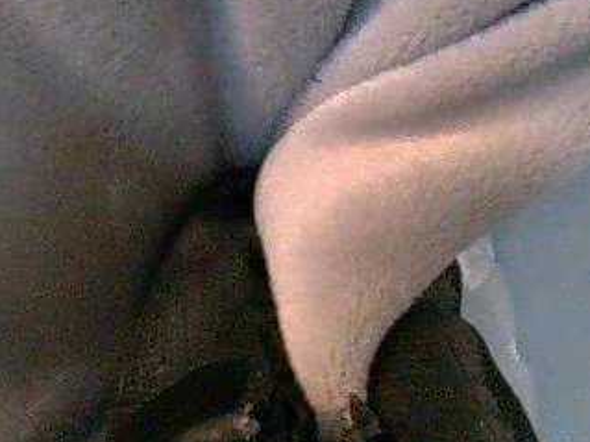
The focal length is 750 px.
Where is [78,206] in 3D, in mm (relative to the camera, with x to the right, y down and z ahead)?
(-21, -1, 71)

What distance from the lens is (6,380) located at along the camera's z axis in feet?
0.24

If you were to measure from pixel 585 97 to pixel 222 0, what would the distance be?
31 mm

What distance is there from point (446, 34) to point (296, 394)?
0.03 meters

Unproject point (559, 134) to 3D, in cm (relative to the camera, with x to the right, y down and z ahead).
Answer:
(2.1, -0.7, 6.2)

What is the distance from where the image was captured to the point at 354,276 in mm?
63

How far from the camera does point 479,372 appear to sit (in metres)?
0.06

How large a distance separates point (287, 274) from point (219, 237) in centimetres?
1.1

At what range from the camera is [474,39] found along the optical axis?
61 millimetres

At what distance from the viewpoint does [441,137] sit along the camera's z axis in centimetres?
6.3

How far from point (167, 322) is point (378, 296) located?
18 millimetres

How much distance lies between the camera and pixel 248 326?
64mm

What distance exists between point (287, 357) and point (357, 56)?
26 millimetres

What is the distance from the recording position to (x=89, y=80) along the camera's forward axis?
6.4 cm

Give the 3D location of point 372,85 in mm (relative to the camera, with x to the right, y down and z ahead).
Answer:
(6, -11, 63)

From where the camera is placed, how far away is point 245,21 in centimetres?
6.6

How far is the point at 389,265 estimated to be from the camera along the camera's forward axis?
64 mm
